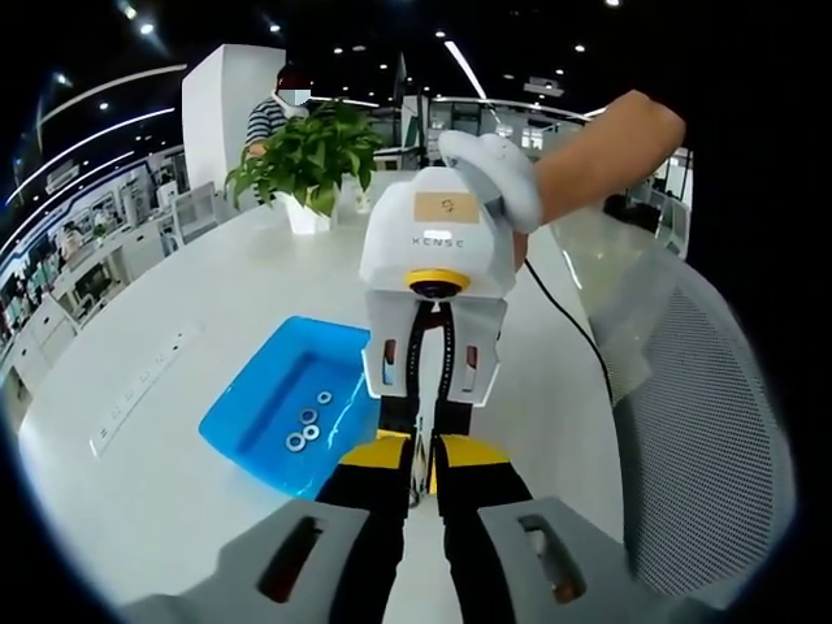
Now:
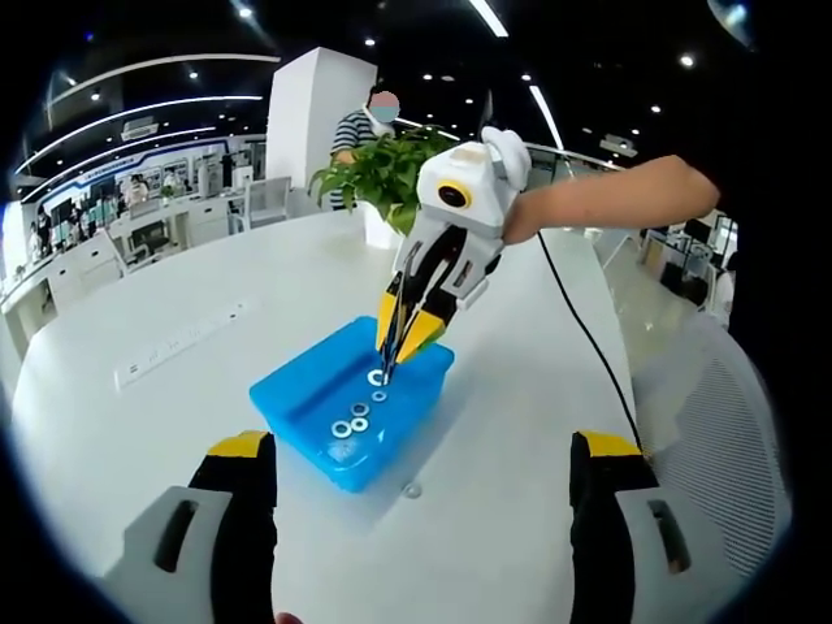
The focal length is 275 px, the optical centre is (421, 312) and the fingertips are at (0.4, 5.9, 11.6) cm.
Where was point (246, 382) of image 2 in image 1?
[196, 419]
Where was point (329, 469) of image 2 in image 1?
[291, 491]
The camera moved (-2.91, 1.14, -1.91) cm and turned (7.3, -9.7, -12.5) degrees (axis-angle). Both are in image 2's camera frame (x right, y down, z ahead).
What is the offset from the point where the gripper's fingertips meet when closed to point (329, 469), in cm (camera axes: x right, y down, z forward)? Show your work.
Match in image 1: (291, 491)
Lens distortion: too large to triangulate
Depth ≈ 15.4 cm
Right of the camera ≈ -6.1 cm
Down from the camera ≈ 10.5 cm
Offset = (right, down, depth) - fingertips = (-6.1, 10.5, 15.4) - (0.4, 5.9, 11.6) = (-6.5, 4.6, 3.8) cm
Between the fingers? no
